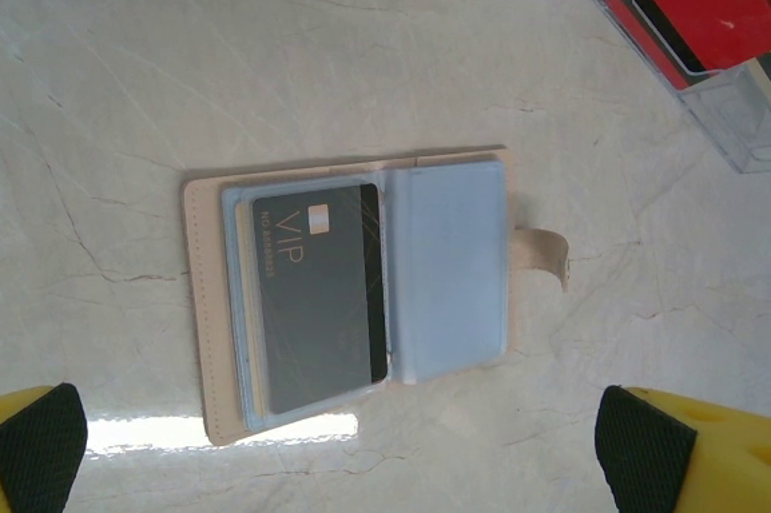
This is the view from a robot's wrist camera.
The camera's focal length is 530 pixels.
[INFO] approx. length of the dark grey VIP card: 8.5 cm
